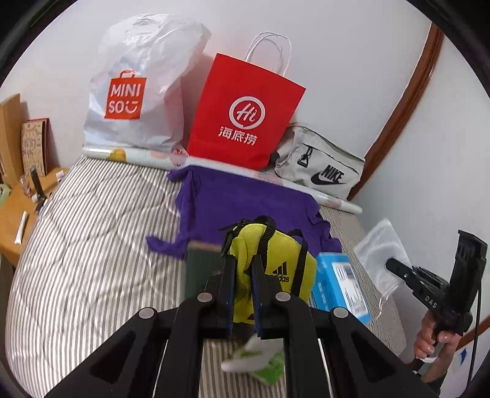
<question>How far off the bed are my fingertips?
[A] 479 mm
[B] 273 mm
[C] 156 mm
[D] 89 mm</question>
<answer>[C]</answer>
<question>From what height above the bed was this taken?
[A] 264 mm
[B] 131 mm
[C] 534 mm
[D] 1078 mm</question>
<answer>[A]</answer>
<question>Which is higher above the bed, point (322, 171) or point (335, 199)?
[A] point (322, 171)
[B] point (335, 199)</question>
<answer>[A]</answer>
